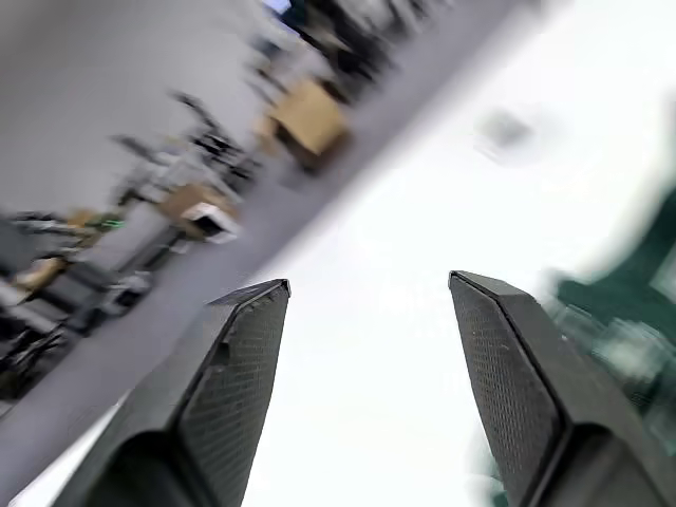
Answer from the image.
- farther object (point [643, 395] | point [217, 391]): point [643, 395]
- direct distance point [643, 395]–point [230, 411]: 162 millimeters
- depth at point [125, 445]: 49 millimeters
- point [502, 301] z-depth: 70 millimeters
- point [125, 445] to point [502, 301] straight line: 74 millimeters
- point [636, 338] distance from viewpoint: 146 millimeters
